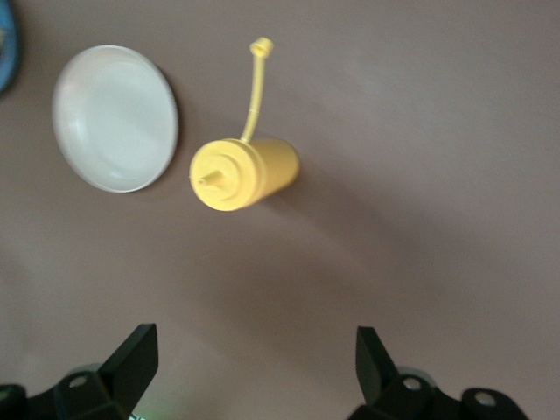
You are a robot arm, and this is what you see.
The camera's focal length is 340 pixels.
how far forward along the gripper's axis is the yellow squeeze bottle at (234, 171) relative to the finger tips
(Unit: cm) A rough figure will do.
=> 13 centimeters
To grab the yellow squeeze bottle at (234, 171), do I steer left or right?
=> Left
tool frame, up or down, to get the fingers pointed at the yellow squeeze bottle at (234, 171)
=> Up
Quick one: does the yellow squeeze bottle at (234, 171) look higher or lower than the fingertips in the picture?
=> Higher
